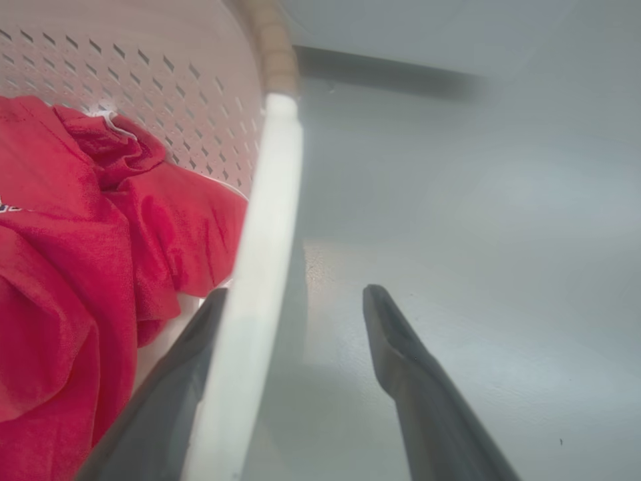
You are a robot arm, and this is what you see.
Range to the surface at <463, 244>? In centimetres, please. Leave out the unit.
23.0

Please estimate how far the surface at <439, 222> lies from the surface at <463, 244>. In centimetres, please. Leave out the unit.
2.1

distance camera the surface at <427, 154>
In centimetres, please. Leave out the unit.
24.3

